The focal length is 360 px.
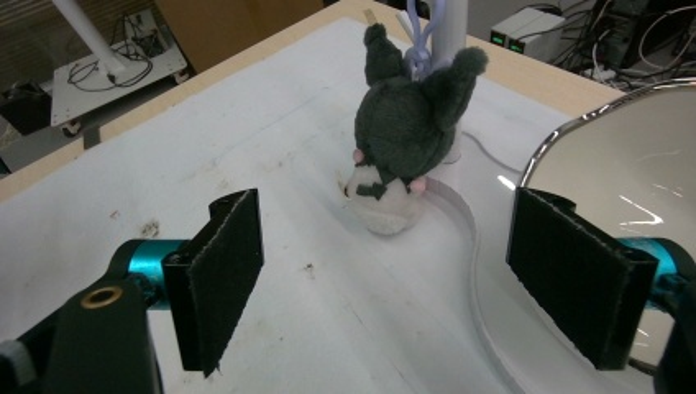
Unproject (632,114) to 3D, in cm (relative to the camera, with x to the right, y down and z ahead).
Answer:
(13.6, -3.9, 16.8)

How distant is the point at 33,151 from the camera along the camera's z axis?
5.662 ft

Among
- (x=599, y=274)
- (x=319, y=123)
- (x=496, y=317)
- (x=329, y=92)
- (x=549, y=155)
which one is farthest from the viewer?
(x=329, y=92)

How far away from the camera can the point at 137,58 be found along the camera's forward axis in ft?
6.290

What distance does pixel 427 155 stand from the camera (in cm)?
20.7

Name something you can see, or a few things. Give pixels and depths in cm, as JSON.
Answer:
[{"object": "white bowl-shaped shell", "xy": [637, 173], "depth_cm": 18.1}, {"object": "small plush toy", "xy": [402, 151], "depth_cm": 20.6}]

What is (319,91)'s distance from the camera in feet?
1.291

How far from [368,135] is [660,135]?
14.4cm

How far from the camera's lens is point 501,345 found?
18.7 cm

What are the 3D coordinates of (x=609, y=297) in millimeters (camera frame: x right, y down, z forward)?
(51, 20, 68)

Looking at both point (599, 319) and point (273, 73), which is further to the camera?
point (273, 73)

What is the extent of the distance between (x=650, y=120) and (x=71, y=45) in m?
2.990

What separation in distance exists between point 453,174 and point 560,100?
0.480ft

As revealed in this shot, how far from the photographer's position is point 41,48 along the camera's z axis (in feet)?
7.275

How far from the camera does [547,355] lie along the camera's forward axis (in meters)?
0.179

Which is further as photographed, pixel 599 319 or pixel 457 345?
pixel 457 345

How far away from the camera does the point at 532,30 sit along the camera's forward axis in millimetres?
1230

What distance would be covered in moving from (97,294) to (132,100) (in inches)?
83.42
